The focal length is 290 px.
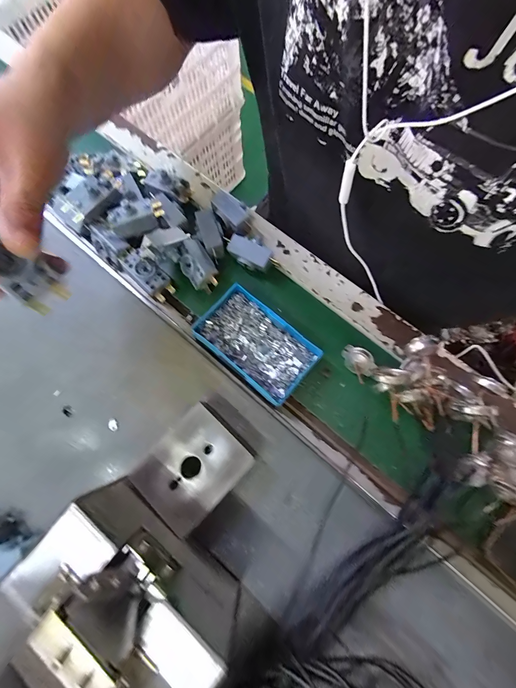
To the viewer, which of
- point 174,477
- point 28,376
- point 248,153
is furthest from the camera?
point 248,153

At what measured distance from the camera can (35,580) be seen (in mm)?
165

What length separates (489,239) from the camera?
0.21m

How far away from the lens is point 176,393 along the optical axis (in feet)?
0.88

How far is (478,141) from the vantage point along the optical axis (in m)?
0.16

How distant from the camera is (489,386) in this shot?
0.24 meters

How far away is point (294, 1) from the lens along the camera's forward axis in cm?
18.2

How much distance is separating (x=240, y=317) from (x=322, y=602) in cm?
24.6

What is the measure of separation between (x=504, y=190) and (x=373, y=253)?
0.509ft

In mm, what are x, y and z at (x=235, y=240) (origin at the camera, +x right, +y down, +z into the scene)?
(-24, -112, 313)

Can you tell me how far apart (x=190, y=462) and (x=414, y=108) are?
0.29 meters

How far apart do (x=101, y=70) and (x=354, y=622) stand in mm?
464

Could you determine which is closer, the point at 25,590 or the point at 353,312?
the point at 25,590

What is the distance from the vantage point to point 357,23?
160 millimetres

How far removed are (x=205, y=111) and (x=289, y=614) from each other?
1.08 meters

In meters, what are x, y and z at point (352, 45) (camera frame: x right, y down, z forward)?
(0.055, -0.174, 0.168)

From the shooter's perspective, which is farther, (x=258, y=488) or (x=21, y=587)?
(x=258, y=488)

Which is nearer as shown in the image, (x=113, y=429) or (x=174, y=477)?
(x=174, y=477)

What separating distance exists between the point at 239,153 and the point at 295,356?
41.76 inches

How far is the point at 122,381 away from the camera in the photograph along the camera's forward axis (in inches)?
10.72

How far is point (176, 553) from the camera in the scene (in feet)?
0.65

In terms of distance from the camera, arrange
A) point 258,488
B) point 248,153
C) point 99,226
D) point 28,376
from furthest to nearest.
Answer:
point 248,153
point 99,226
point 28,376
point 258,488

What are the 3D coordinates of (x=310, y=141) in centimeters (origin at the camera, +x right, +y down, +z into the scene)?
(4.6, -17.7, 25.2)
